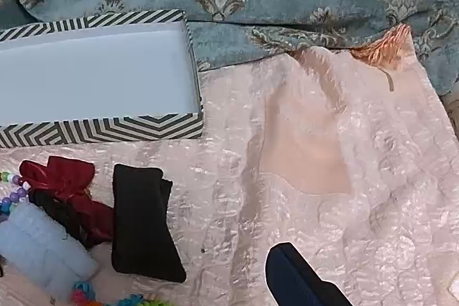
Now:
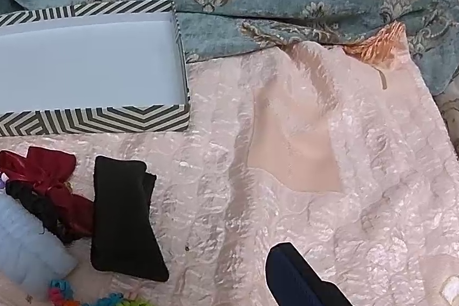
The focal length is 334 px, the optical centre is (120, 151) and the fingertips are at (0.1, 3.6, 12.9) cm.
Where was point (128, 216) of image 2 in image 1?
[146, 220]
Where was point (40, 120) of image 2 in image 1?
[59, 130]
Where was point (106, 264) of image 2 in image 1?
[126, 266]
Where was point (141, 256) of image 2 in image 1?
[159, 259]
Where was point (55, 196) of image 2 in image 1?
[77, 203]
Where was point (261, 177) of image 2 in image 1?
[272, 181]
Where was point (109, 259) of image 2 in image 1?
[129, 262]
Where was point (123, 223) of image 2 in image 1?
[142, 227]
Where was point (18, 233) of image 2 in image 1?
[42, 239]
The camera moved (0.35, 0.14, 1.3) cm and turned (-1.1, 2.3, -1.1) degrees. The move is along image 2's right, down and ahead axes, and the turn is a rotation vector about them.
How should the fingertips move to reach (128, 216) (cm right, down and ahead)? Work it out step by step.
Same point in image 1: (146, 220)
Lens distortion: small
With the camera's turn undone = (146, 220) rotated by (1.1, -2.3, 1.1) degrees = (131, 214)
Shift in x = 131 - 128 = 3 px, too small to triangulate
Depth by eye ≈ 22.9 cm
Right of the camera = (x - centre x) × depth / focal length = (128 - 120) × 22.9 / 334 = 0.5 cm
Down from the camera = (y - centre y) × depth / focal length = (216 - 151) × 22.9 / 334 = 4.5 cm
From the fingertips = (right, down, depth) - fingertips = (0.5, 4.5, 22.9) - (0.1, 3.6, 12.9) = (0.4, 0.9, 10.0) cm
Between the fingers? no
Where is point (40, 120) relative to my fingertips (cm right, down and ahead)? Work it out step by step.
Same point in image 1: (59, 130)
Lens distortion: small
With the camera's turn undone = (59, 130) rotated by (1.1, -2.3, 1.1) degrees = (45, 122)
Shift in x = 45 - 40 = 5 px, too small to triangulate
Depth by eye ≈ 32.7 cm
Right of the camera ≈ -8.0 cm
Down from the camera ≈ -3.1 cm
From the fingertips = (right, down, depth) - fingertips = (-8.0, -3.1, 32.7) - (0.1, 3.6, 12.9) = (-8.1, -6.7, 19.8) cm
Between the fingers? no
